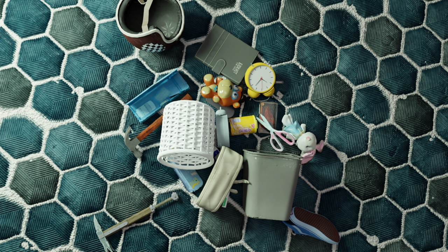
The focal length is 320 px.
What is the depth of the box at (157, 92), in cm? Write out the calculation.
Edge pixels: (133, 113), (183, 78)
Physical size across the line of sight ~ 22.4 cm
Apparent size = sqrt((183 - 133)**2 + (113 - 78)**2) = 61 px
Distance from the camera = focal length * physical size / apparent size = 320 * 22.4 / 61 = 117.5 cm
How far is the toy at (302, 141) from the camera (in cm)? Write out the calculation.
Edge pixels: (285, 114), (310, 159)
Physical size across the line of sight ~ 19.7 cm
Apparent size = sqrt((310 - 285)**2 + (159 - 114)**2) = 51 px
Distance from the camera = focal length * physical size / apparent size = 320 * 19.7 / 51 = 123.6 cm
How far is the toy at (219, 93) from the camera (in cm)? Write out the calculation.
Edge pixels: (202, 87), (242, 98)
Physical size across the line of sight ~ 15.6 cm
Apparent size = sqrt((242 - 202)**2 + (98 - 87)**2) = 41 px
Distance from the camera = focal length * physical size / apparent size = 320 * 15.6 / 41 = 121.8 cm
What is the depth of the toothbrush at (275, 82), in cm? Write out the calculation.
Edge pixels: (243, 82), (283, 82)
Physical size across the line of sight ~ 15.8 cm
Apparent size = 283 - 243 = 40 px
Distance from the camera = focal length * physical size / apparent size = 320 * 15.8 / 40 = 126.4 cm
